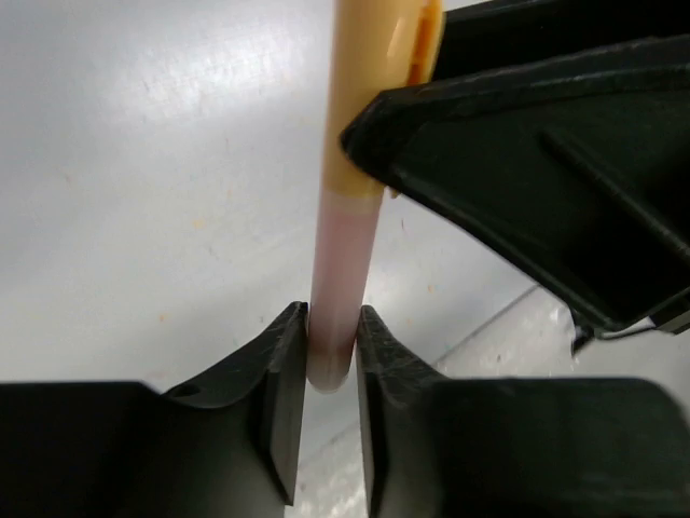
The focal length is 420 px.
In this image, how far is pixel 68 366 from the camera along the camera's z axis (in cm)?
26.0

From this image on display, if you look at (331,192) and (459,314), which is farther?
(459,314)

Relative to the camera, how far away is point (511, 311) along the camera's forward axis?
451 millimetres

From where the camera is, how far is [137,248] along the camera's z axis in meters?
0.28

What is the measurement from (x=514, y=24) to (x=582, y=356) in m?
0.52

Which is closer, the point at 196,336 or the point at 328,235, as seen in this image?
the point at 328,235

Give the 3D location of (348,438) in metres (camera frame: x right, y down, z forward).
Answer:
(0.000, 0.148, 0.360)

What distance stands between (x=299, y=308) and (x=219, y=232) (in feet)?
0.61

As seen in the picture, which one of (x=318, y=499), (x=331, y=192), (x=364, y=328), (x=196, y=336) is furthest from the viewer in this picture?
(x=318, y=499)

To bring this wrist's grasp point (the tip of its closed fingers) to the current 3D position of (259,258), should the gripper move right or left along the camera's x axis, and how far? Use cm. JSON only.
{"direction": "left", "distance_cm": 6.1}

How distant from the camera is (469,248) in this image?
0.42m

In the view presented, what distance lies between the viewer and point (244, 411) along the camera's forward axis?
0.06 meters

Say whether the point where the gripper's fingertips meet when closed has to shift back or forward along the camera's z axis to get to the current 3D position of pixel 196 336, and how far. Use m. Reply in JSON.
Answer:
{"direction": "forward", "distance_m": 0.148}

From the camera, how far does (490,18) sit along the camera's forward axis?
0.296 feet

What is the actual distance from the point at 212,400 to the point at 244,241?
25.4 cm

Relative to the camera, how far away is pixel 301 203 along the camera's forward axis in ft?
1.08

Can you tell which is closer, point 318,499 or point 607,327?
point 607,327

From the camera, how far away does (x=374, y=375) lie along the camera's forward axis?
0.08 metres

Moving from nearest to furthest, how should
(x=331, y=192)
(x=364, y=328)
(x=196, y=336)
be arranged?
(x=331, y=192) → (x=364, y=328) → (x=196, y=336)

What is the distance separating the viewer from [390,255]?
14.71 inches

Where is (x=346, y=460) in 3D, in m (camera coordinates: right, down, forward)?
(-0.001, 0.165, 0.356)

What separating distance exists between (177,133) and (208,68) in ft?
0.17

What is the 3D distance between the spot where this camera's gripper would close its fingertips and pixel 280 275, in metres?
0.18

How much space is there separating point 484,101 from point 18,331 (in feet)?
0.95

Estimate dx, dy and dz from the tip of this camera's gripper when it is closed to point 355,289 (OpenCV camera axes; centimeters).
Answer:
(0.8, -1.0, -3.4)

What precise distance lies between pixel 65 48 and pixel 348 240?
0.26 metres

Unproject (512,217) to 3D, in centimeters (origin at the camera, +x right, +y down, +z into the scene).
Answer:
(3.3, -1.0, 8.5)
